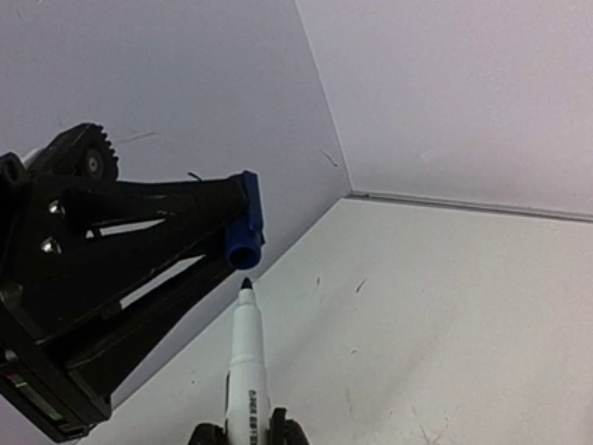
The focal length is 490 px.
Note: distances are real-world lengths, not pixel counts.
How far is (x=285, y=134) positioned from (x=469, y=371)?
0.454 meters

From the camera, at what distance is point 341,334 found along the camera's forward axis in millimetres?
545

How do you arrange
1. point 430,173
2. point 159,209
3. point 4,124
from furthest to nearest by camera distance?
point 430,173 → point 4,124 → point 159,209

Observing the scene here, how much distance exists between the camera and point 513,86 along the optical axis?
57.6 cm

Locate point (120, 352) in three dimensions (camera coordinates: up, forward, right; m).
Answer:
(-0.043, 0.146, -0.056)

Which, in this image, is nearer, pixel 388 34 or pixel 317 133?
pixel 388 34

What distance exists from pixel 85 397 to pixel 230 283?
523mm

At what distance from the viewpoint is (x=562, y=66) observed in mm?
518

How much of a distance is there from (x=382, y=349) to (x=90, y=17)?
49.1cm

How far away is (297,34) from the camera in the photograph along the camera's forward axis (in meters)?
0.742

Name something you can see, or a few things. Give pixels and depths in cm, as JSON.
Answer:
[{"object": "white marker", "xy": [244, 383], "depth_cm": 10.2}]

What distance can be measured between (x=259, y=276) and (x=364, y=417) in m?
0.324

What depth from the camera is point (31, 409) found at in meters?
0.143

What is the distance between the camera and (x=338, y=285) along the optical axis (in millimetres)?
628

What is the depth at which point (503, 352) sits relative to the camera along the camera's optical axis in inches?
17.58

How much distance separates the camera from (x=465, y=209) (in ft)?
2.285

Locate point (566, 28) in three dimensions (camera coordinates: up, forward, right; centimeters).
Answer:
(22.3, 48.7, 32.7)

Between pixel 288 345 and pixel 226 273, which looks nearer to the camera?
pixel 226 273
